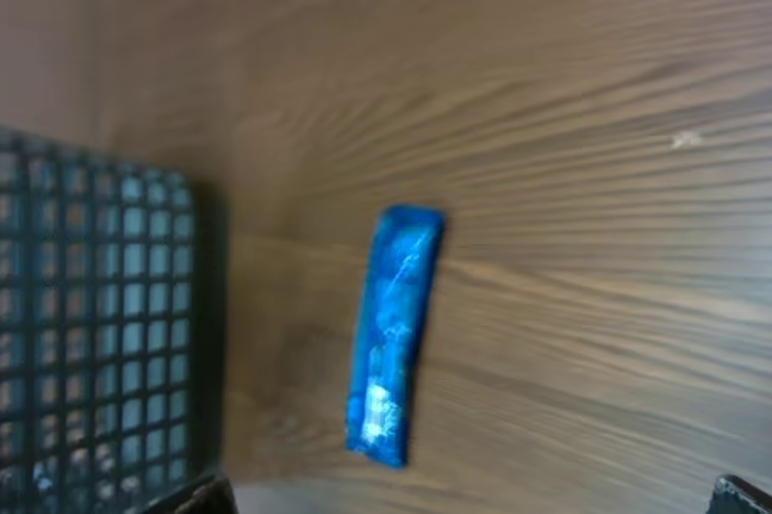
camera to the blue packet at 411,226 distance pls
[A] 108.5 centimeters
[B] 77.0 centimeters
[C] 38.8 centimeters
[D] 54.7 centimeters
[C]
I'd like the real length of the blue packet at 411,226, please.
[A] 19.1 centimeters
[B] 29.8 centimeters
[A]
